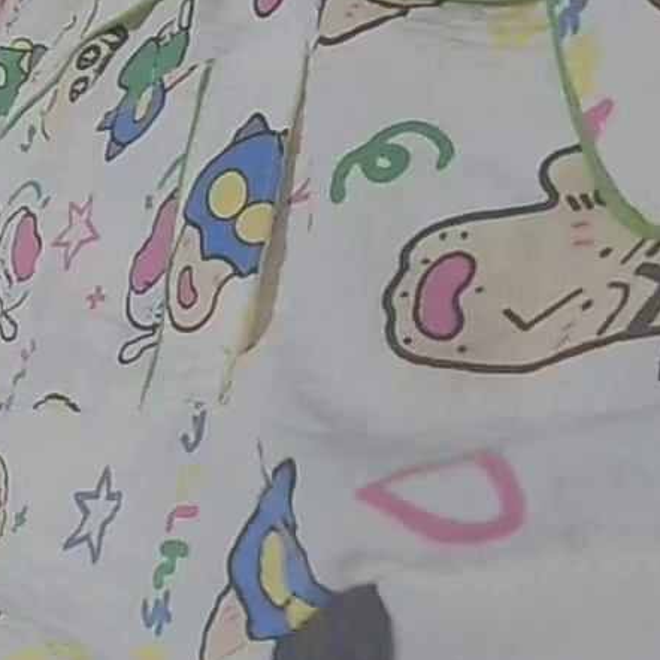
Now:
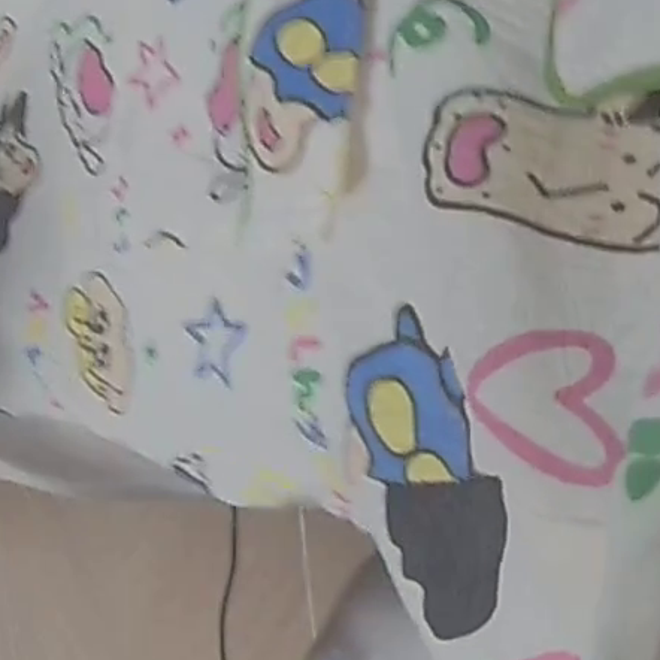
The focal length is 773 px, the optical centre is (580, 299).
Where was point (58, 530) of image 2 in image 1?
out of view
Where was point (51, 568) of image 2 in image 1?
out of view
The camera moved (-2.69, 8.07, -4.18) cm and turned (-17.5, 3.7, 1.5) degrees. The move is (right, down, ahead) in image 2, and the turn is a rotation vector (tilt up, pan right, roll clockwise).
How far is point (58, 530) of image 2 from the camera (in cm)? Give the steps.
Same point in image 1: out of view, so can't triangulate
Depth ≈ 99.9 cm
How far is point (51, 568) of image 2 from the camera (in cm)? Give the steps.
Same point in image 1: out of view, so can't triangulate
Depth ≈ 101.0 cm
